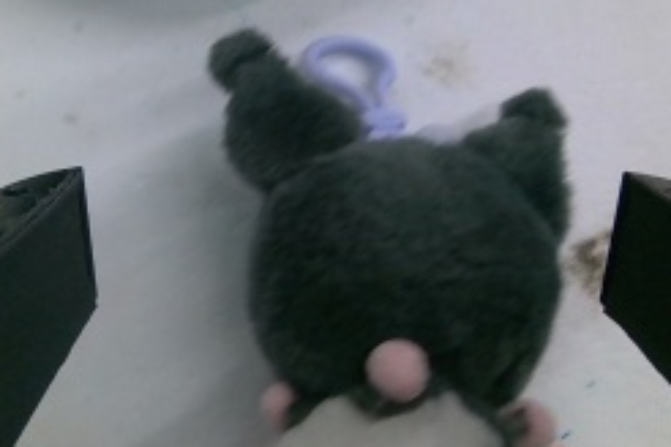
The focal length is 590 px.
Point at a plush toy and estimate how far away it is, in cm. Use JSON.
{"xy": [402, 271], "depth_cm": 10.4}
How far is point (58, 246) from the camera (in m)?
0.080
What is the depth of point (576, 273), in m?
0.167
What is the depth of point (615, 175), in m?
0.181
